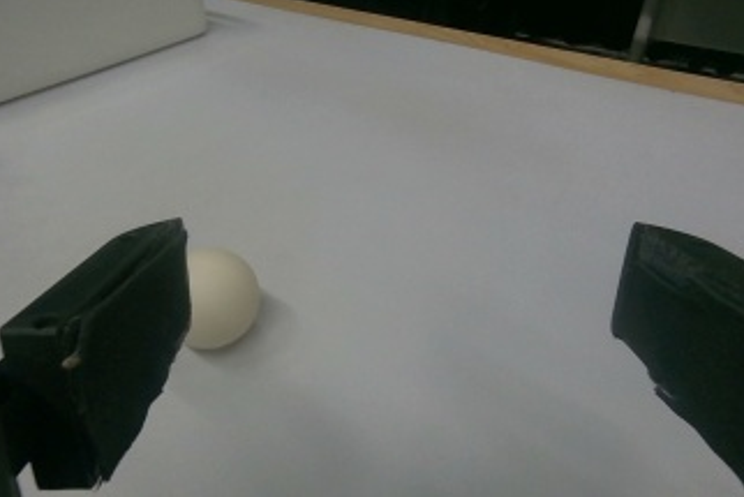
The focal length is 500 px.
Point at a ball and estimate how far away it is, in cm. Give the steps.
Position in the image: (220, 297)
Edges: (223, 348), (225, 251)
Size in pixels = √((225 − 223)² + (348 − 251)²) = 97 px
Real size ≈ 3.7 cm
Depth = focal length × real size ÷ size in pixels = 500 × 3.7 ÷ 97 = 19.1 cm
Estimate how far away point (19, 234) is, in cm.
27.2
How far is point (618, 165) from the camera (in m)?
0.310
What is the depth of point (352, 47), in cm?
48.6
